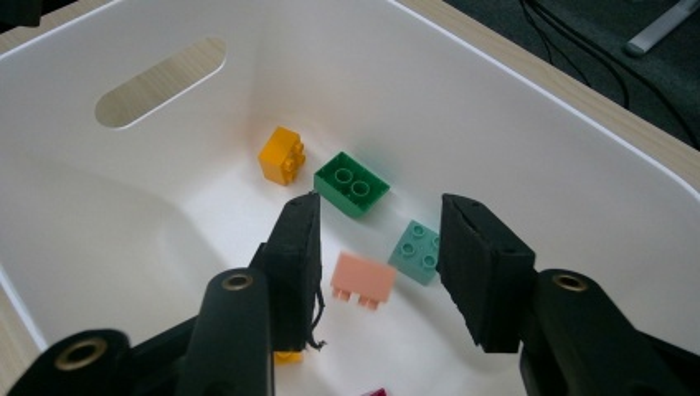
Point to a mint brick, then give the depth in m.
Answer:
(416, 248), 0.242 m

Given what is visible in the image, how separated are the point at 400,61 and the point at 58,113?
0.561 feet

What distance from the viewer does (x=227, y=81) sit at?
23.8 centimetres

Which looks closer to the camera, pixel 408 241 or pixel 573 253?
pixel 573 253

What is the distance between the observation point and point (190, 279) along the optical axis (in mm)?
248

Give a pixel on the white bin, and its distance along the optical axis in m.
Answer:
[514,134], 0.169 m

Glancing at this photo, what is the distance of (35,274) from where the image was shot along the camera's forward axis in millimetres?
122

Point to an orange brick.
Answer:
[283,152]

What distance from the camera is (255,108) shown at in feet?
0.890

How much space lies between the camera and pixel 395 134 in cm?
23.5

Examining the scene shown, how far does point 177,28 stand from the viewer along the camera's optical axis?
0.621 ft

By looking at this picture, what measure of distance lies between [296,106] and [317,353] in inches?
7.05

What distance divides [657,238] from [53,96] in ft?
0.874

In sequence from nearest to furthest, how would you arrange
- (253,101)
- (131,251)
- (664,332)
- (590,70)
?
(664,332) → (131,251) → (253,101) → (590,70)

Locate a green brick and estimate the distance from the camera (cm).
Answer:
(352, 185), 25.9 cm

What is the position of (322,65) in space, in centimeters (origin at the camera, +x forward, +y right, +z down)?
(23.5, -1.7, -8.7)

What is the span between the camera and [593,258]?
168 millimetres

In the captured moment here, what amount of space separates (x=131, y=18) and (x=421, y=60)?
0.142 metres

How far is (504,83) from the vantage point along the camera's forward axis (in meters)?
0.156

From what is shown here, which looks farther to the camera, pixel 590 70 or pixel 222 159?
pixel 590 70

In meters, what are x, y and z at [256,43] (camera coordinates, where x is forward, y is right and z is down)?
(0.233, -0.060, -0.100)

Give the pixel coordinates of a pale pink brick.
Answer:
[364, 278]
